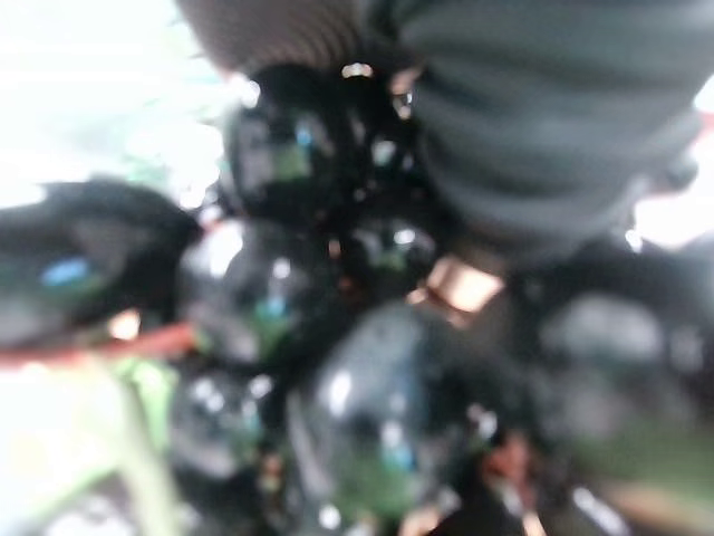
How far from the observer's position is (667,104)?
0.05m

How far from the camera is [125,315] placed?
0.07 m

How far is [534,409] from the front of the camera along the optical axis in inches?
2.38

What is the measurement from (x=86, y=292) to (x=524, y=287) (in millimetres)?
80

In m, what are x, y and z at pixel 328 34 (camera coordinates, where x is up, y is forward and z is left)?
(0.051, 0.071, 0.007)

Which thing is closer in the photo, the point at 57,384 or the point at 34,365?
the point at 34,365

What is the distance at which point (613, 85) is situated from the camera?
0.05m

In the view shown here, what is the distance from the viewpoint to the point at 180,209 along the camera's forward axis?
0.240ft

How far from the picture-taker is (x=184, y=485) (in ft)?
0.28

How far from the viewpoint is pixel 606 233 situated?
2.64 inches

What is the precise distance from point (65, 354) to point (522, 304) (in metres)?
0.09

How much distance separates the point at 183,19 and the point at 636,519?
0.13 meters

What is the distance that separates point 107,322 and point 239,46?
65mm

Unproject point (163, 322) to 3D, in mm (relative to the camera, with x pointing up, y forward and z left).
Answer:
(-7, 73, 42)

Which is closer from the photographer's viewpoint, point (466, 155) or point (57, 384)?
point (466, 155)

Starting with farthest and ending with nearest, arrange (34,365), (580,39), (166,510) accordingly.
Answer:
1. (166,510)
2. (34,365)
3. (580,39)

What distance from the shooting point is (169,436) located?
0.08 metres
